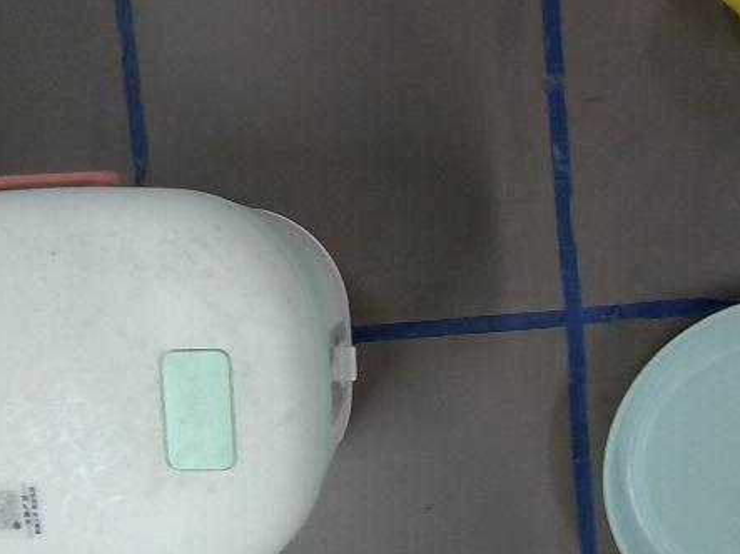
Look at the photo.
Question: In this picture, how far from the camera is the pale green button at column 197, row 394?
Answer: Around 28.2cm

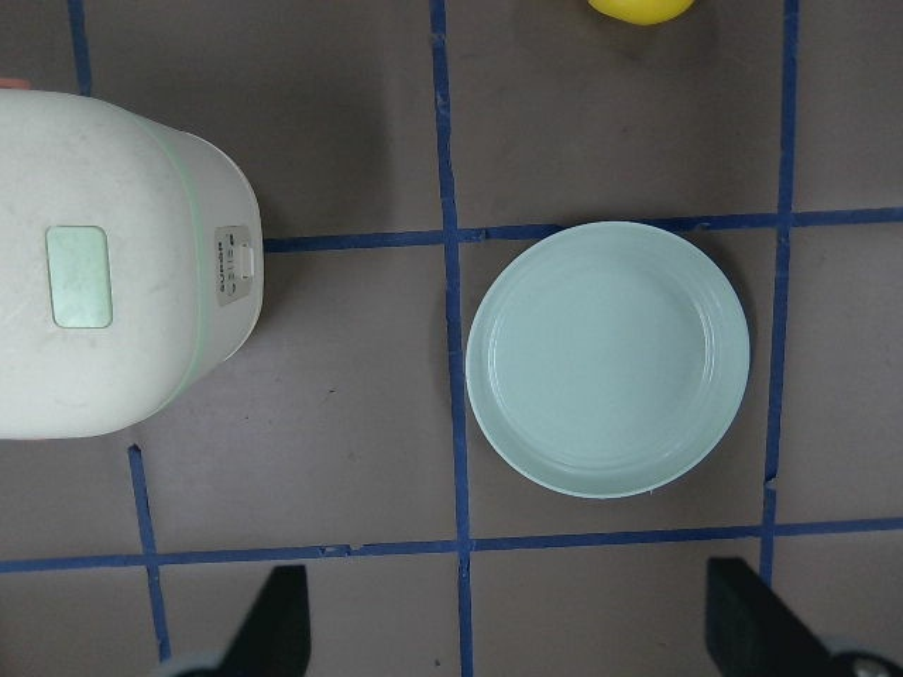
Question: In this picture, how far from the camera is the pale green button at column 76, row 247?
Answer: Around 28.5cm

